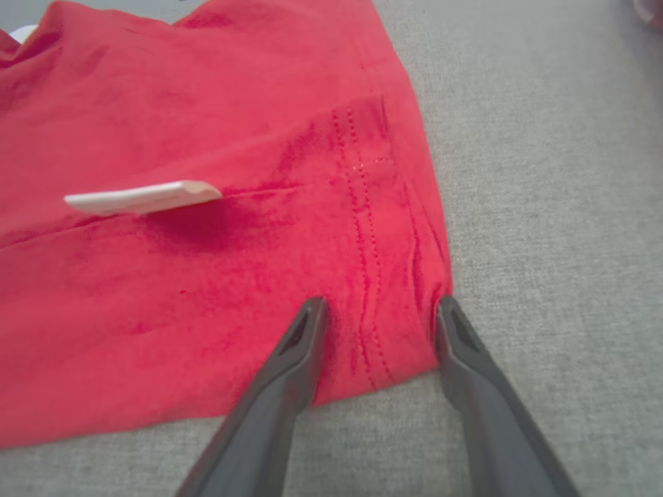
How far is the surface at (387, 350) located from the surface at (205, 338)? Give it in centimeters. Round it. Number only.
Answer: 5
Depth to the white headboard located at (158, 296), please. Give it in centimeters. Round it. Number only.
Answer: No white headboard in view.
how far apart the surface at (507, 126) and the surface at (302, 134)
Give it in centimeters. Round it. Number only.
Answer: 8
